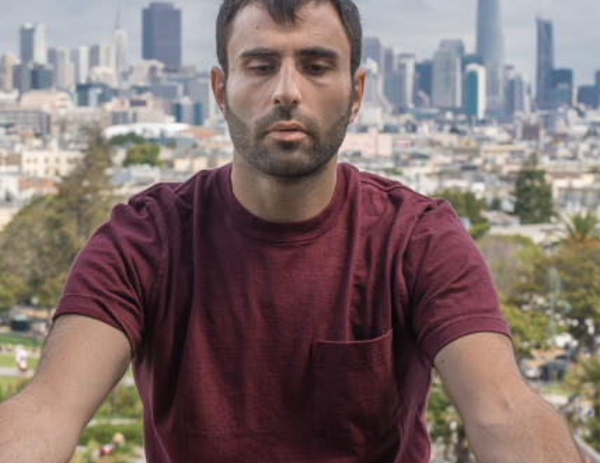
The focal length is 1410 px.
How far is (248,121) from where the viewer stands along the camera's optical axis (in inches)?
99.0

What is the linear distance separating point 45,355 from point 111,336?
0.40 feet

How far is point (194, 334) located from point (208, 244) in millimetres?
179

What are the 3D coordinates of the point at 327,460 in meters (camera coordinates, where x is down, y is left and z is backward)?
(0.41, -0.05, -2.51)

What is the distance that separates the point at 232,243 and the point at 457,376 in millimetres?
501

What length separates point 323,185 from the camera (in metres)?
2.58

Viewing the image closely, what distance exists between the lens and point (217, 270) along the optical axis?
8.43 feet

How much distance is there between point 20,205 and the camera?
7707 centimetres

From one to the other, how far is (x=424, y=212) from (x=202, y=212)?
42cm

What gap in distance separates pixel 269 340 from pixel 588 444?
22768 millimetres

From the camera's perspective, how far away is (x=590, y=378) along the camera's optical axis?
79.6 ft

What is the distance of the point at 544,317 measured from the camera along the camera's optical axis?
38.1m

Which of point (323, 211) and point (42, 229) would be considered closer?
point (323, 211)

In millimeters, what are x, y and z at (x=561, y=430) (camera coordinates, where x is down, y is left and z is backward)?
(315, -415, -2246)

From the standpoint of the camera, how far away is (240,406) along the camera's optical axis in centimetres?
252

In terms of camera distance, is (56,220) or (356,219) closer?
(356,219)

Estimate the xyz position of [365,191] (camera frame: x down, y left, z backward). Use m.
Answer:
(-0.08, -0.12, -2.67)

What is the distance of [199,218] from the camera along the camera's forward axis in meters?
2.64

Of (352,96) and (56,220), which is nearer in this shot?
(352,96)

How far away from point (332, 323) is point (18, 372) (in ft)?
121

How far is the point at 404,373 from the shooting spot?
2.58 m
